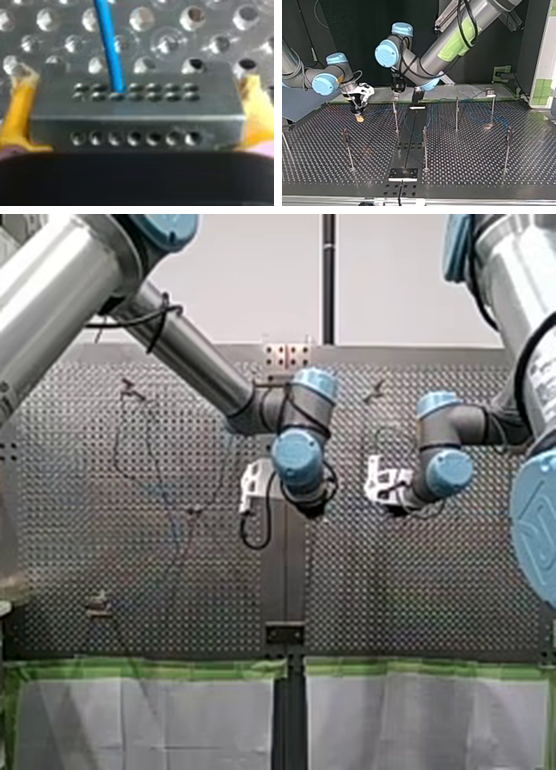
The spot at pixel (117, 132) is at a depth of 11 cm.
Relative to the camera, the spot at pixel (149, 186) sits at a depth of 8 cm.
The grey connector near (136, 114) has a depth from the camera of 11 cm.
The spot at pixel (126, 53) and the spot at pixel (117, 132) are 12 cm apart.
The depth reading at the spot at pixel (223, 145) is 11 cm.
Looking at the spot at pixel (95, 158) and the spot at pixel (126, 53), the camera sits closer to the spot at pixel (95, 158).
